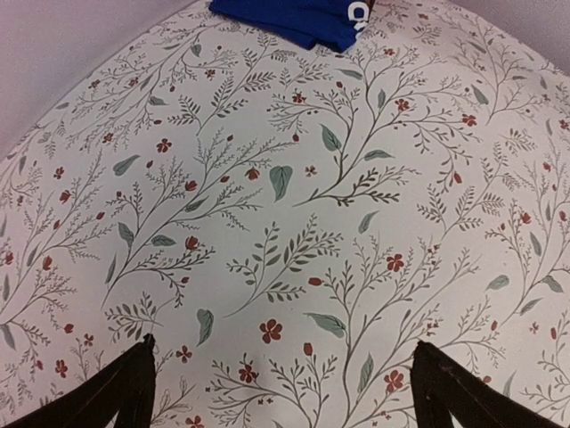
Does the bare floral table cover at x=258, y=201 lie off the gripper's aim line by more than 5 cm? no
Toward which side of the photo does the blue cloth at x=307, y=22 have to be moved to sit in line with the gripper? left
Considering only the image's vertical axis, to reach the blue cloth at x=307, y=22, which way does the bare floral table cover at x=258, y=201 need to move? up
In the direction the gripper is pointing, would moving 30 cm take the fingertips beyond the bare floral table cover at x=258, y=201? yes
